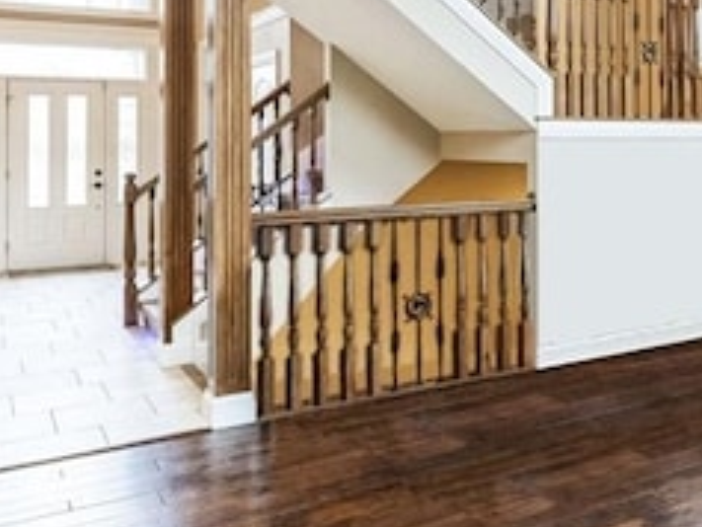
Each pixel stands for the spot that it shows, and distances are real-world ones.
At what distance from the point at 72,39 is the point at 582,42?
22.6ft

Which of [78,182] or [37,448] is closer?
[37,448]

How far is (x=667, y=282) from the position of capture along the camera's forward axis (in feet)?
17.7

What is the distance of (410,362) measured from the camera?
5178 millimetres

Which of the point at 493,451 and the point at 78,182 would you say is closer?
the point at 493,451

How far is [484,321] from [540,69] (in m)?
1.49

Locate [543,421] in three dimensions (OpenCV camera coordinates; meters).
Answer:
(0.92, 0.74, 4.16)

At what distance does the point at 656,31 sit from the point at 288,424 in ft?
10.8

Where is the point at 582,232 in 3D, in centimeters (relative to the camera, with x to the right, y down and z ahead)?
(139, -18, 515)

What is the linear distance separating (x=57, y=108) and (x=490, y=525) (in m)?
8.50

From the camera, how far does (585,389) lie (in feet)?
15.2

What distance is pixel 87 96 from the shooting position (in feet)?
34.2

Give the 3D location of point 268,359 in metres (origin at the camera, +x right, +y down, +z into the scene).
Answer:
(-0.34, 0.43, 4.53)

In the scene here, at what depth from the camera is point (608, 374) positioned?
192 inches

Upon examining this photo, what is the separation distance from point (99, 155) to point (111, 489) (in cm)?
725

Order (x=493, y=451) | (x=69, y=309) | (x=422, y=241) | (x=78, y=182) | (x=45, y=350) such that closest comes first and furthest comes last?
(x=493, y=451), (x=422, y=241), (x=45, y=350), (x=69, y=309), (x=78, y=182)

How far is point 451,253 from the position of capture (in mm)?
4950

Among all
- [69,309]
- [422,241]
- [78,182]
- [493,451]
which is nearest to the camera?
[493,451]

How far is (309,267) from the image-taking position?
619 centimetres

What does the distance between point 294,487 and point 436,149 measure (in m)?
3.64

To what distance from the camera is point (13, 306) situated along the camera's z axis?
8.24 m

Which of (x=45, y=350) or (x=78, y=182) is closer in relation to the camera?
(x=45, y=350)

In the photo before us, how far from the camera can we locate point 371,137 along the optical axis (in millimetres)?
6629
